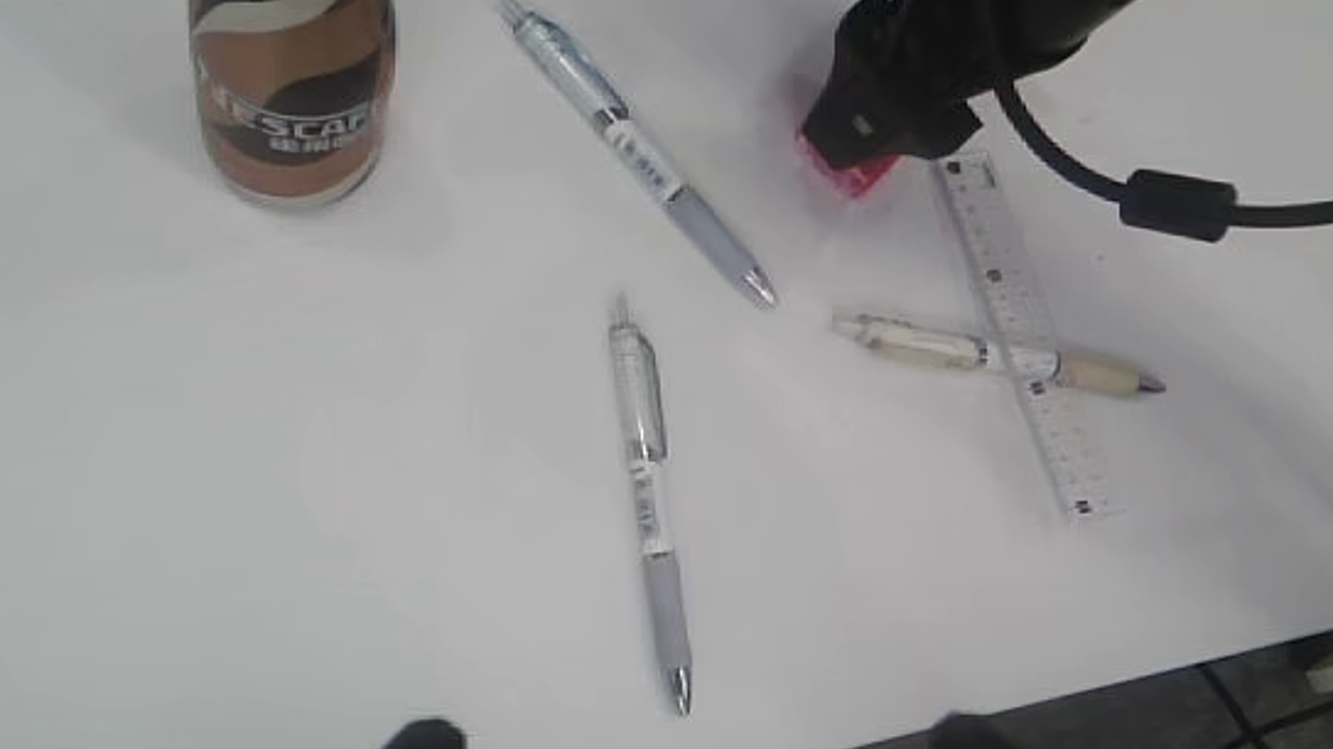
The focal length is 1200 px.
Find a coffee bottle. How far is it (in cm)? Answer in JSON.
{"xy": [290, 11], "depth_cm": 30.8}
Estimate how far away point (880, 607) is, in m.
0.446
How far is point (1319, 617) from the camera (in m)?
0.510
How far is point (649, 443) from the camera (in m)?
0.422
